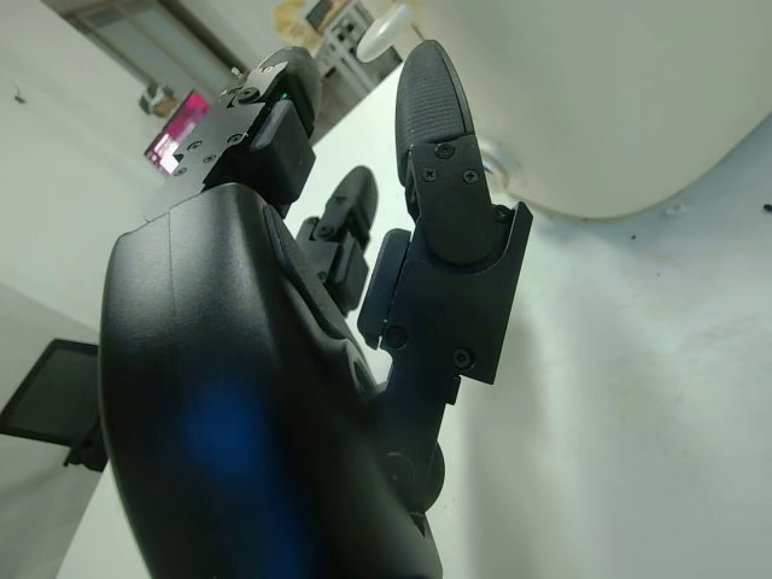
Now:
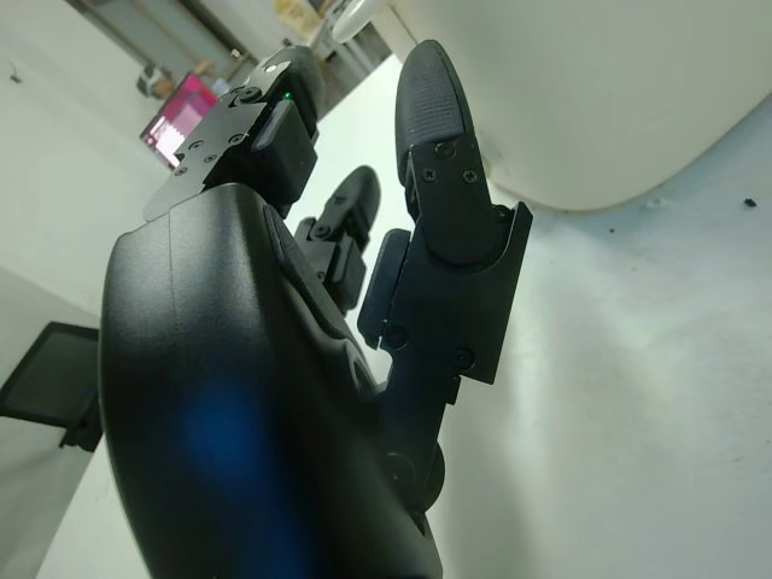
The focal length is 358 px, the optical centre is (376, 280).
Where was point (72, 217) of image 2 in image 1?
[76, 234]
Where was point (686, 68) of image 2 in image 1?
[702, 79]
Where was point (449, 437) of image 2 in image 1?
[477, 446]
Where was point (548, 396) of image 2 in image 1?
[578, 402]
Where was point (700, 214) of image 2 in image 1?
[720, 219]
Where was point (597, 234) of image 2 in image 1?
[618, 241]
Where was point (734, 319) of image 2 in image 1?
[761, 320]
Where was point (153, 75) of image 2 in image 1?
[156, 95]
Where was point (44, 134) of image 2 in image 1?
[48, 153]
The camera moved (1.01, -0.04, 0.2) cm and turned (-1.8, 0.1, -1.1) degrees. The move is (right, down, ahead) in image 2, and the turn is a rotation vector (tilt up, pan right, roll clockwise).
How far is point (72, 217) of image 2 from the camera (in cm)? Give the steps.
Match in image 1: (76, 234)
Lens distortion: small
With the camera's turn undone = (76, 234) rotated by (1.8, -0.1, 1.1) degrees = (75, 217)
Shift in x = 75 - 72 = 3 px, too small to triangulate
Estimated depth ≈ 159.8 cm
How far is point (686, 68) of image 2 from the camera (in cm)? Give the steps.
Match in image 1: (702, 79)
Lens distortion: too large to triangulate
Estimated depth ≈ 11.1 cm
